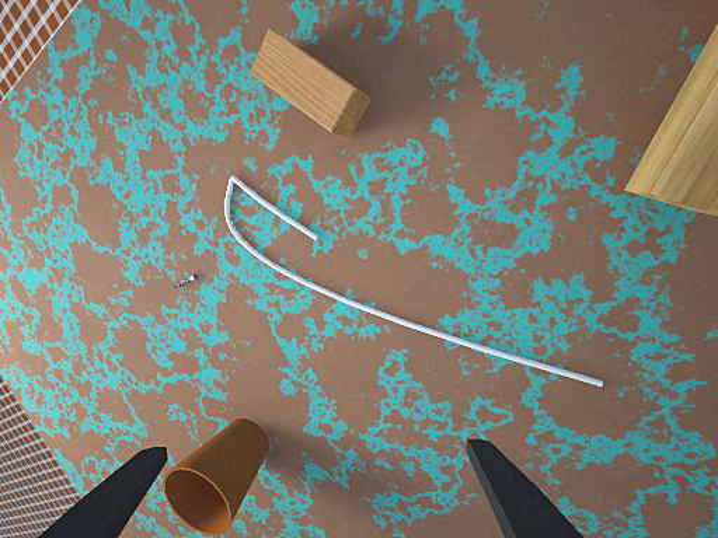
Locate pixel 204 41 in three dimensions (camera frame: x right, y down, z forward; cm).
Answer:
(-14.2, -20.8, 31.1)

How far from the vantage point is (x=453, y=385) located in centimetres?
32.7

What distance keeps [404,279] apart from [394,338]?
2.42 inches

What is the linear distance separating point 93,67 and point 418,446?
0.52 meters

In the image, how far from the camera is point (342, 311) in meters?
0.34

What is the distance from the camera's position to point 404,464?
0.37m

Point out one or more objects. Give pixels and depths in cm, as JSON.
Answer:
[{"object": "block", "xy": [309, 84], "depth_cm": 25.1}, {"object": "cup", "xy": [223, 470], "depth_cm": 34.9}, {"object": "bolt", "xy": [187, 280], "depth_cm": 38.6}]

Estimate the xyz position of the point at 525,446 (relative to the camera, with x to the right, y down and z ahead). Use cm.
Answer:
(15.6, 16.7, 32.1)

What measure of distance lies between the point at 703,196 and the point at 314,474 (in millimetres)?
443

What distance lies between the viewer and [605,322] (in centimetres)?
27.2

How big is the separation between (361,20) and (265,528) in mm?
604

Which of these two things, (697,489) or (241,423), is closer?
(697,489)

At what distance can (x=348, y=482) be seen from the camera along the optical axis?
1.315 feet

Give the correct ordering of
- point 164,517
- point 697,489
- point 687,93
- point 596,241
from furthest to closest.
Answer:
1. point 164,517
2. point 697,489
3. point 596,241
4. point 687,93

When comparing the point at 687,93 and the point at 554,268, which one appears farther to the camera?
the point at 554,268

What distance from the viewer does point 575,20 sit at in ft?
0.75

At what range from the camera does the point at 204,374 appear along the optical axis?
0.43m

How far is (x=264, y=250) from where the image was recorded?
35.1 centimetres
